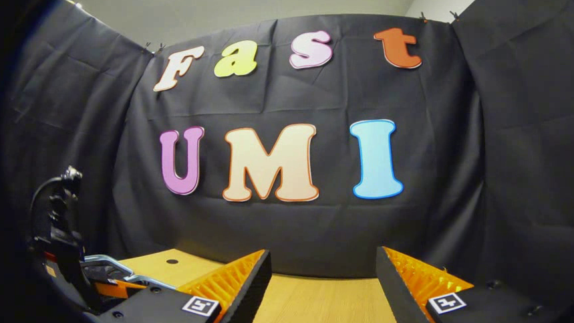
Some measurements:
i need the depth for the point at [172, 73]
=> 977 millimetres
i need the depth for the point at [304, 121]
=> 756 millimetres
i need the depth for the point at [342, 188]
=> 688 millimetres
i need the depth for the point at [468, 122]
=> 593 millimetres
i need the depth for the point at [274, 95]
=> 805 millimetres
